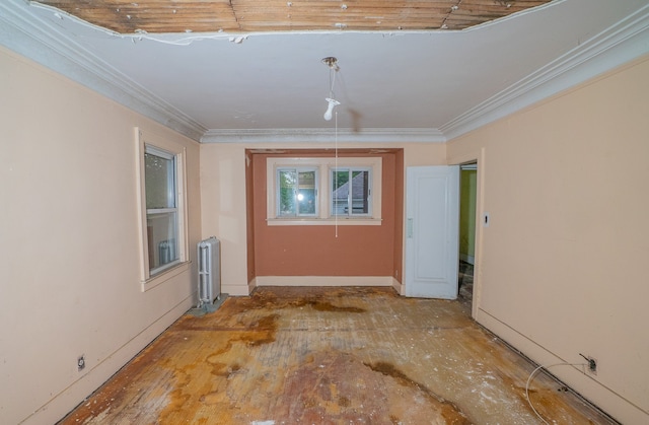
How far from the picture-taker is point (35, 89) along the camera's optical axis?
166 cm

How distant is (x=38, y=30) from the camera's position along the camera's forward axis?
155 cm

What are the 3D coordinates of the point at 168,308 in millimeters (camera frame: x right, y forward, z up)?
(-1764, 3094, -1092)

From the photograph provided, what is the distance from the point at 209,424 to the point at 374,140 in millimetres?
3570

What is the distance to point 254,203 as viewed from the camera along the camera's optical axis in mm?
4574

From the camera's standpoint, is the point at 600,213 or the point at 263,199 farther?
the point at 263,199

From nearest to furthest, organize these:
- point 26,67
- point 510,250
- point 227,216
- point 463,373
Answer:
point 26,67 < point 463,373 < point 510,250 < point 227,216

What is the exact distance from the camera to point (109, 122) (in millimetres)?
2256

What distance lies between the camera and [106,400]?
6.45 feet

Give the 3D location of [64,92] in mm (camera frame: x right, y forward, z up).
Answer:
(-1761, 1848, 810)

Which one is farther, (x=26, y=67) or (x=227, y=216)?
(x=227, y=216)

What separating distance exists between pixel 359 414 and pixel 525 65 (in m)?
2.75

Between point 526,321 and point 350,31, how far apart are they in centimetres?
281

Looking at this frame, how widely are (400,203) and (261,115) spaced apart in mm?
2411

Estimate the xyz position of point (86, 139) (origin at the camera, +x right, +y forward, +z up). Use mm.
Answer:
(-1771, 2033, 544)

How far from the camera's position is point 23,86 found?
1585mm

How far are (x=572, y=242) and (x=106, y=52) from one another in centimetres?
359

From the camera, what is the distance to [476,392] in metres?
2.04

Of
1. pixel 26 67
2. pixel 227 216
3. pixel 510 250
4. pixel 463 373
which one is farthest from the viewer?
pixel 227 216

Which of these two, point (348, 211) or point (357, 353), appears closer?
point (357, 353)

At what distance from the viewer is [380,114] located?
10.2 feet

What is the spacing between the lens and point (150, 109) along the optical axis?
9.02 ft

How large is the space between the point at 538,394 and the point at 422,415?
956 millimetres
